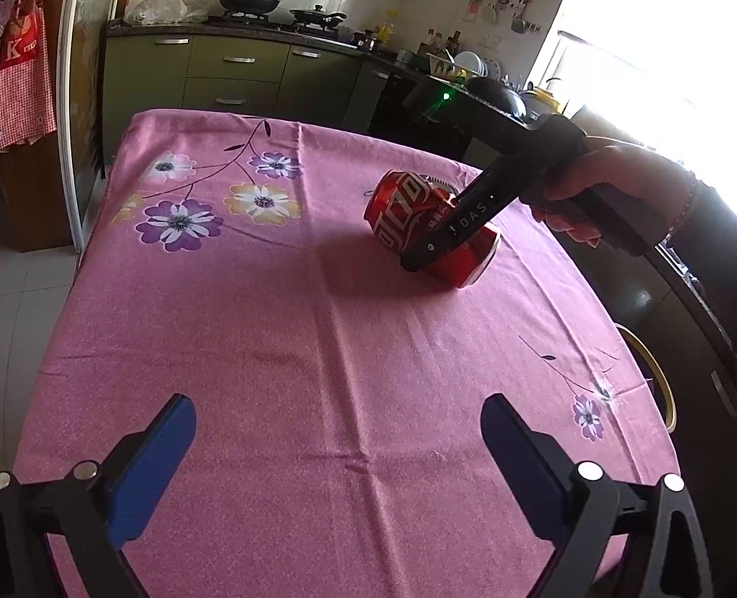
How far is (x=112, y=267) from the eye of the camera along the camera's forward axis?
7.73 inches

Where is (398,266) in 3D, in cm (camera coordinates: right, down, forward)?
(2.7, -2.9, 31.0)

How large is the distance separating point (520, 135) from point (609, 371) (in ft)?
0.95

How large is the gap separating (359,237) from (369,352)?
0.430 ft

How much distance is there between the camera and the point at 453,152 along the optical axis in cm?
118.1

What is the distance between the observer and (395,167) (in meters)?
0.47

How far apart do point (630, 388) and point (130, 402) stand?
0.48 m

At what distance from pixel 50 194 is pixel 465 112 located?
131.0 centimetres

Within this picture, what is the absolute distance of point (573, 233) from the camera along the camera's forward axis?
0.24 m

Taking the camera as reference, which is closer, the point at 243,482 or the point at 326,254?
the point at 243,482

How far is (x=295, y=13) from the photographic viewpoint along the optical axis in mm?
1412

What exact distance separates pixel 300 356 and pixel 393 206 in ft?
0.49

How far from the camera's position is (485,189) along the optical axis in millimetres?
218

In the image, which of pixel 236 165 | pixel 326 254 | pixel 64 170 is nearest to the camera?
pixel 326 254

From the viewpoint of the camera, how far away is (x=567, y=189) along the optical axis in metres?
0.20

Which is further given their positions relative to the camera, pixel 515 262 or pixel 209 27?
pixel 209 27

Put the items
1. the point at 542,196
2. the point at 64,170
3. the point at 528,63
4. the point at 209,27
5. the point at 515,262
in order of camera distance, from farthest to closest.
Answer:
the point at 528,63
the point at 209,27
the point at 64,170
the point at 515,262
the point at 542,196

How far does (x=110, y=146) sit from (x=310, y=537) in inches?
72.48

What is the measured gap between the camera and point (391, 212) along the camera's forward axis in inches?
11.35

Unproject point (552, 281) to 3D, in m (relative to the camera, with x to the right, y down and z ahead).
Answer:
(0.243, -0.023, 0.413)

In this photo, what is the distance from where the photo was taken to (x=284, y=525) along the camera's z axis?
13.5cm

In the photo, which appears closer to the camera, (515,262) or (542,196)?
(542,196)

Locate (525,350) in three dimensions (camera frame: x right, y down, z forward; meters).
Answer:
(0.143, 0.046, 0.291)
